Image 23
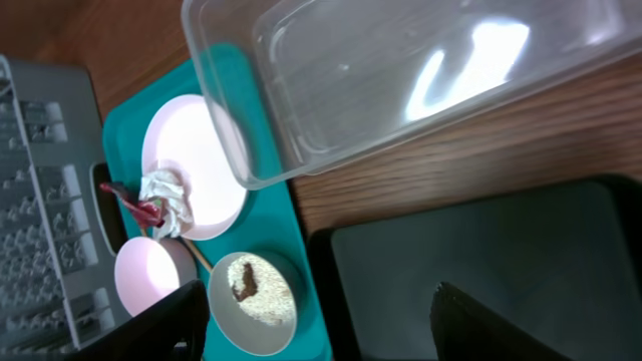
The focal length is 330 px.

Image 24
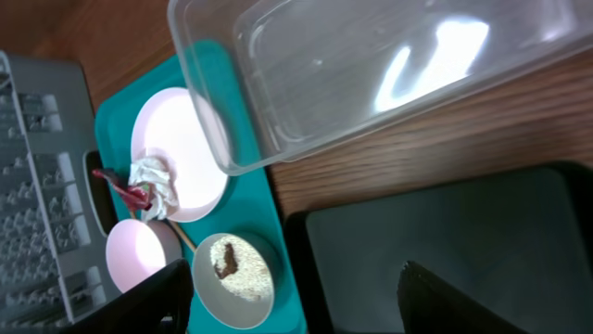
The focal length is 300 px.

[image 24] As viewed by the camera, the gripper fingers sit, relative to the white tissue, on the right.
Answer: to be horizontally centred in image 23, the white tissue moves right.
